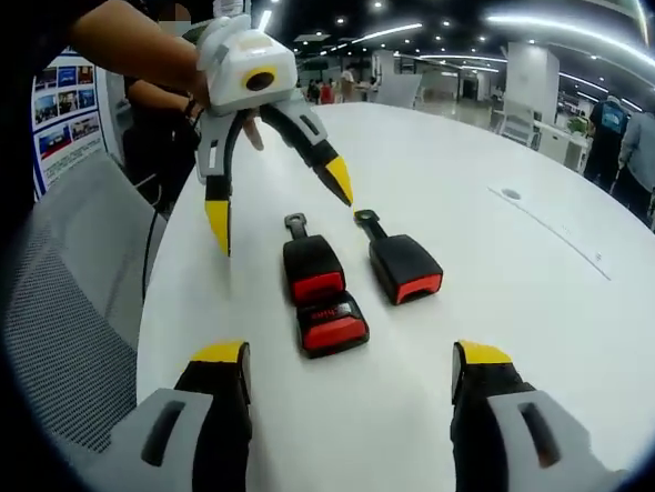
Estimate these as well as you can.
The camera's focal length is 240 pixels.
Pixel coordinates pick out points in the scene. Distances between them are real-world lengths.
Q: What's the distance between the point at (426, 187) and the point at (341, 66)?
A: around 217.9 inches
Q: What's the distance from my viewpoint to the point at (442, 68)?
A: around 132.1 inches
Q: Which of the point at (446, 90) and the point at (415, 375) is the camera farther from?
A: the point at (446, 90)
